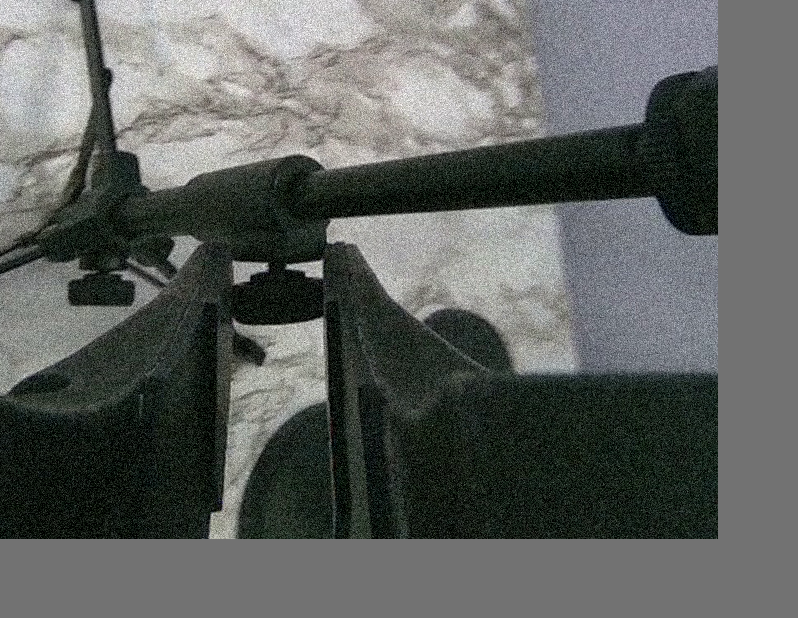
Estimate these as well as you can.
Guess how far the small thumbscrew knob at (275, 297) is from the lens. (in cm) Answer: 13.9 centimeters
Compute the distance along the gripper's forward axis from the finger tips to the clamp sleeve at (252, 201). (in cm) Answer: 0.6 centimeters
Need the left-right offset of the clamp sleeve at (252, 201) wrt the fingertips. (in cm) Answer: left by 0.6 centimeters
